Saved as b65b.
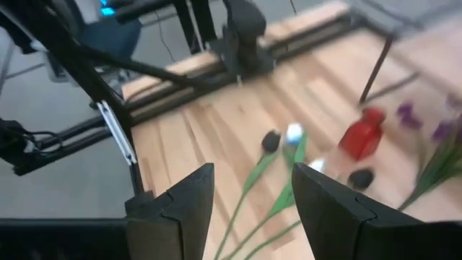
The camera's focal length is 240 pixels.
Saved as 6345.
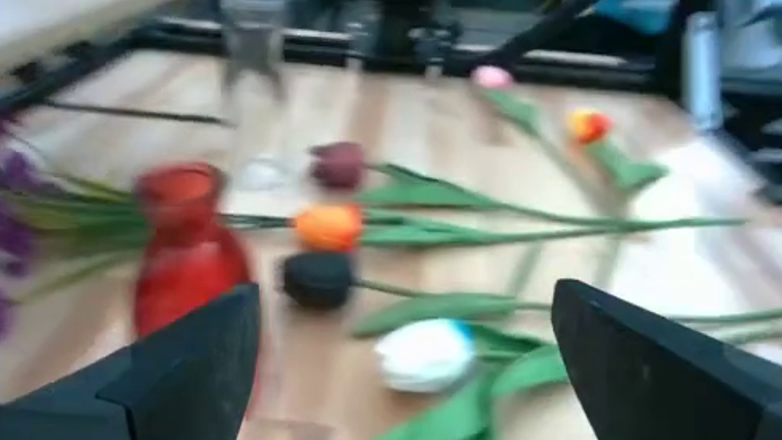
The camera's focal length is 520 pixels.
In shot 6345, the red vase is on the left.
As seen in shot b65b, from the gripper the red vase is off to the right.
